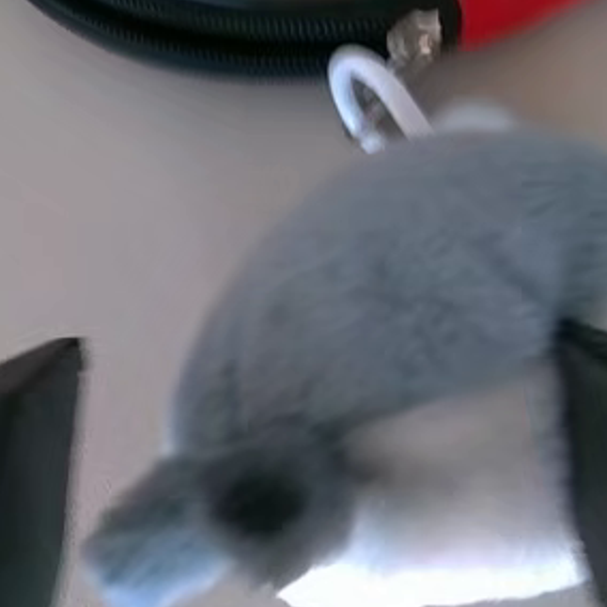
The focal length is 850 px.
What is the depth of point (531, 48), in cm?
20.0
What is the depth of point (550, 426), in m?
0.12
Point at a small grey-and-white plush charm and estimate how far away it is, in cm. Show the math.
Position in the image: (364, 462)
Edge pixels: (237, 273), (580, 560)
Span in the image = sqrt((580 - 237)^2 + (560 - 273)^2) = 447 px
Real span: about 6.2 cm
Depth = focal length * real span / span in the image = 850 * 6.2 / 447 = 11.8 cm
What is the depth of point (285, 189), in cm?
19.2
